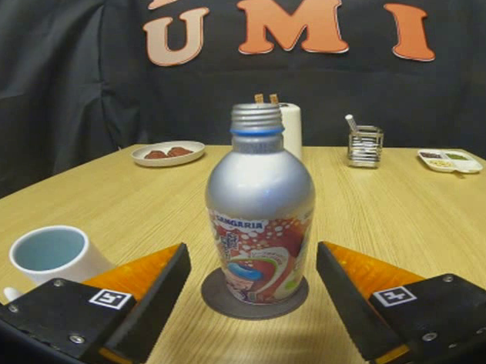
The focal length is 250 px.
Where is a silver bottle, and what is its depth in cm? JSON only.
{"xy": [259, 206], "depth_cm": 14.2}
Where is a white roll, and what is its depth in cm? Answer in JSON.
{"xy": [290, 129], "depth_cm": 54.8}
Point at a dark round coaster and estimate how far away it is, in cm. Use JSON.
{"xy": [219, 296], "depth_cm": 20.6}
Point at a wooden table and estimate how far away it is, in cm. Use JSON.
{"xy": [439, 222], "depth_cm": 30.1}
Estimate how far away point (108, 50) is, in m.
0.847
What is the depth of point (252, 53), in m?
0.769
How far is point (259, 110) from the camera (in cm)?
14.5
